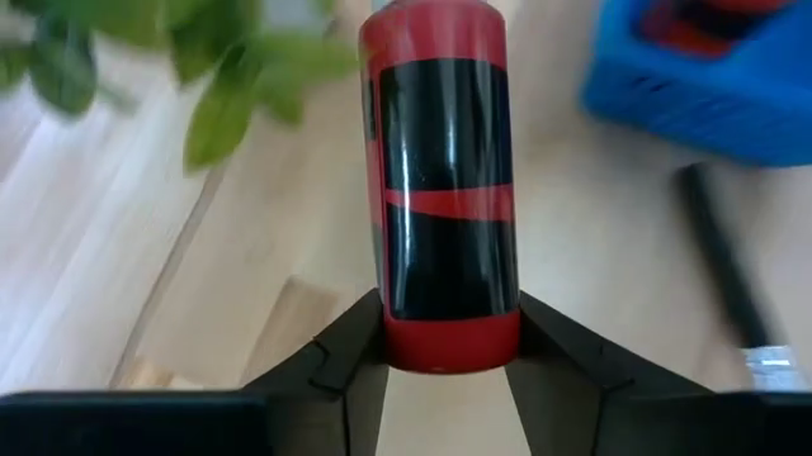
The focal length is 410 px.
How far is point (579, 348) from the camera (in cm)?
7.1
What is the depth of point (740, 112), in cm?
12.7
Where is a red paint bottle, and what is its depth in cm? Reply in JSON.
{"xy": [433, 39], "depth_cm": 8.0}
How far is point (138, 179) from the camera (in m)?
0.173
